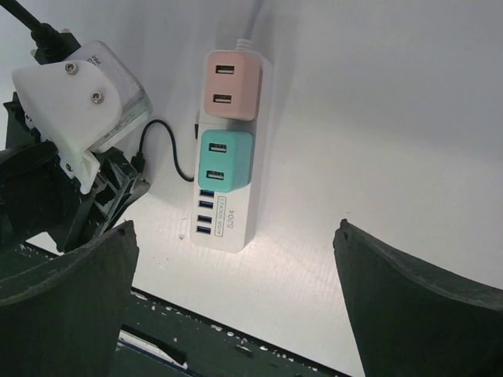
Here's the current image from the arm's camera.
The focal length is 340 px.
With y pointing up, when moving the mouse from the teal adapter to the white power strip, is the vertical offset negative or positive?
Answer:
negative
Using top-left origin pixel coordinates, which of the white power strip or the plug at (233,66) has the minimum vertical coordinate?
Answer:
the plug
